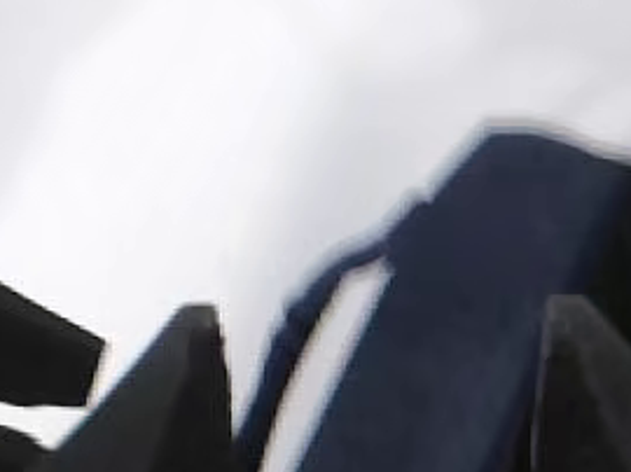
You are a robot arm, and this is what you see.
The camera sees the point at column 75, row 230 at a depth of 59.4 centimetres.
The depth of the point at column 61, row 99 exceeds that of the point at column 438, row 164 by 13.1 centimetres.
The estimated depth of the point at column 375, row 153 from the camera is 50.5 centimetres.
The point at column 197, row 164 sits 55.9 centimetres from the camera.
The photo places the point at column 354, row 209 at a depth of 50.5 centimetres.
The z-distance from the camera to the point at column 496, row 87 is 47.7 centimetres.
